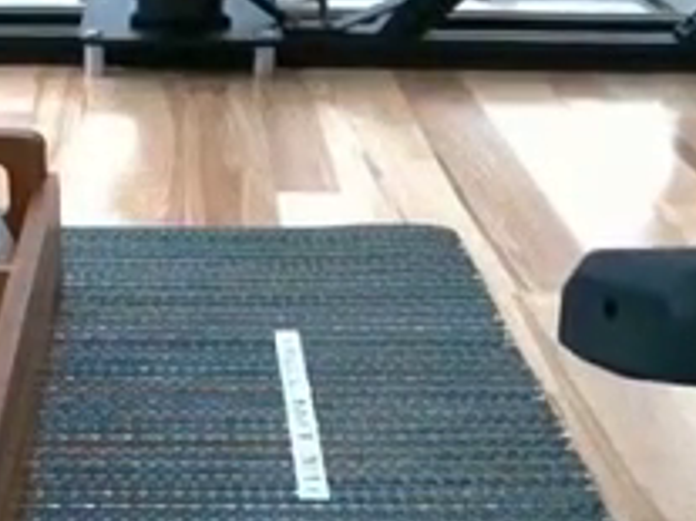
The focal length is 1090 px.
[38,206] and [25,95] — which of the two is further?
[25,95]

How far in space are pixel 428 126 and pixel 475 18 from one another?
166mm

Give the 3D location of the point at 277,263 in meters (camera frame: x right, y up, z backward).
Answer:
(-0.032, -0.002, -0.479)

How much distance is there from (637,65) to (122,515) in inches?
21.90

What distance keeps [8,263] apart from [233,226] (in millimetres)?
144

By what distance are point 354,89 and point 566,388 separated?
341mm

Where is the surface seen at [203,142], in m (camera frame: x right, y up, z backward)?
(-0.081, 0.064, -0.603)

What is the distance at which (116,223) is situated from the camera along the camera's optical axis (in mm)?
506

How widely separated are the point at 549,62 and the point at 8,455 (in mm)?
554

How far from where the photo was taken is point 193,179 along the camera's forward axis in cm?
55.8

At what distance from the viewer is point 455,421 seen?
0.382 metres

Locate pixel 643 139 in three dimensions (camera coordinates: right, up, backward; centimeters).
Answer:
(16.1, 6.5, -65.3)

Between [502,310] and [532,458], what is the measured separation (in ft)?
0.333

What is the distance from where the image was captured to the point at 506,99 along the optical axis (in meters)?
0.706

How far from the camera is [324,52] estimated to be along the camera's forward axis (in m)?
0.737

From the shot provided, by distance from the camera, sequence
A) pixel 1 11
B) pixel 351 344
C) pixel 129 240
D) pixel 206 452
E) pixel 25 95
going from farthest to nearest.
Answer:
pixel 1 11, pixel 25 95, pixel 129 240, pixel 351 344, pixel 206 452

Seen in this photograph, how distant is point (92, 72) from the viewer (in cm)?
69.9

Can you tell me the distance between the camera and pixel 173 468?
34.2 cm

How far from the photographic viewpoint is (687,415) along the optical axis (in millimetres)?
400

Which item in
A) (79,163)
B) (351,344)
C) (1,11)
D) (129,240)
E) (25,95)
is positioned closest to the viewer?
(351,344)

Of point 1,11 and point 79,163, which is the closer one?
point 79,163

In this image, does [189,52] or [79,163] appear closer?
[79,163]

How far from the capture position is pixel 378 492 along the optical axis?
34.2 centimetres
